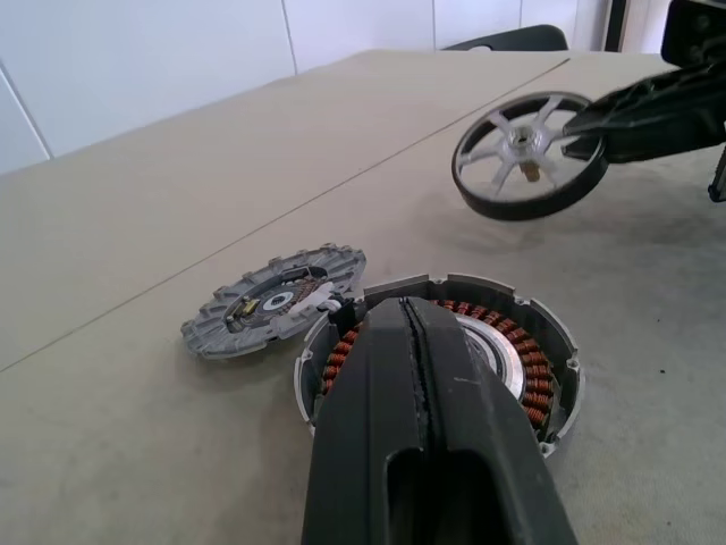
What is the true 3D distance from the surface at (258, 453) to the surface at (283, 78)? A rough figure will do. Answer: I'd say 27 inches.
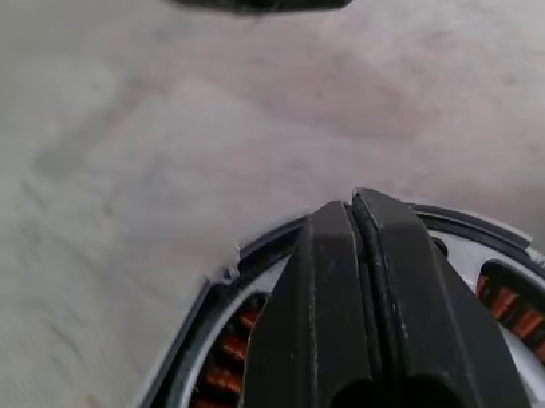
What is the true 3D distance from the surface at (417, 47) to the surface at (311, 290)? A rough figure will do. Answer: I'd say 6 inches.
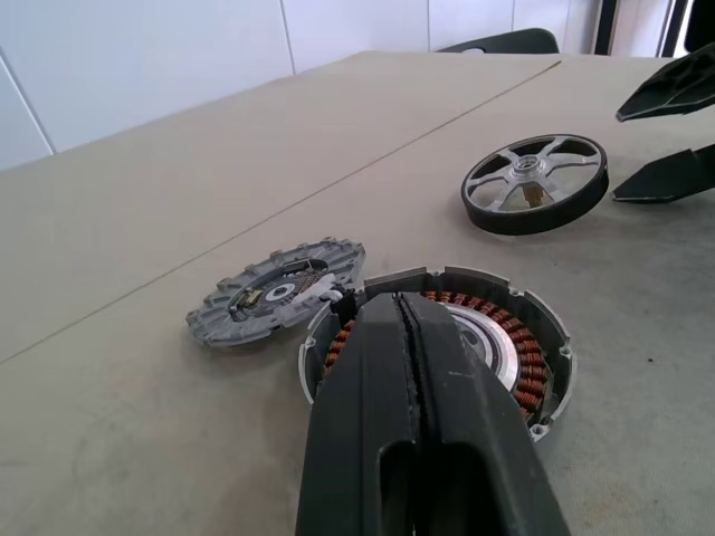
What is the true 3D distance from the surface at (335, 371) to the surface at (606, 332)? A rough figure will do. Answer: I'd say 6 inches.
